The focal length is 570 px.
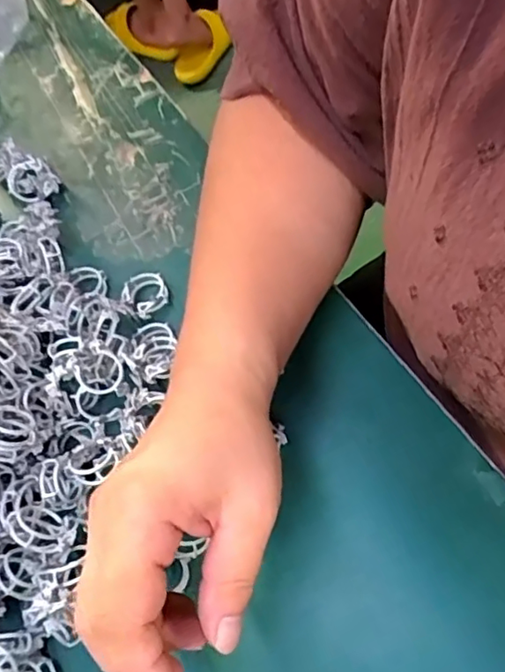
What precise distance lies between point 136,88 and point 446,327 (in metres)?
0.316

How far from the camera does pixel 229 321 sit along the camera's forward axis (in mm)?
261

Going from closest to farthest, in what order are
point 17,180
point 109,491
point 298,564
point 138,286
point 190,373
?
point 109,491
point 190,373
point 298,564
point 138,286
point 17,180

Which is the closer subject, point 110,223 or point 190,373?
point 190,373

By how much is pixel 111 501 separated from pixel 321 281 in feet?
0.520

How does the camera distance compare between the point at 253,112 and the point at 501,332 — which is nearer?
the point at 501,332

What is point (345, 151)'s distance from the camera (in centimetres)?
30.3

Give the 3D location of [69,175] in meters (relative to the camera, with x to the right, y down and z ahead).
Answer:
(-0.123, -0.106, 0.420)

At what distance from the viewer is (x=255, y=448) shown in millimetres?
221

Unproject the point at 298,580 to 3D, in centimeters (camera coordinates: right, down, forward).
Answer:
(2.3, 12.5, 27.6)

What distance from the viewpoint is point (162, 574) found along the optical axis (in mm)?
197

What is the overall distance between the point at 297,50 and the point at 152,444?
199 mm

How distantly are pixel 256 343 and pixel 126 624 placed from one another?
0.122 metres

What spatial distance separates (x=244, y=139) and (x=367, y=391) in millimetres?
149

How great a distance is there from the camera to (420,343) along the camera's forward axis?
0.258 m

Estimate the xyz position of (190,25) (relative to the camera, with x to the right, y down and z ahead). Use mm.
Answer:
(-138, -728, 1473)

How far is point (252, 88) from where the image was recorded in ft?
1.052

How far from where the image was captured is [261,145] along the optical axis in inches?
12.21

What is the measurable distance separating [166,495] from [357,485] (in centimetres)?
12.5

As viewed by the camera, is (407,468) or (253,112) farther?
(253,112)

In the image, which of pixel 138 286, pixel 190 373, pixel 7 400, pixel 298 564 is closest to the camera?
pixel 190 373

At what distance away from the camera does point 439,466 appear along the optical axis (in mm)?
283

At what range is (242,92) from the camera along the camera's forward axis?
325 mm
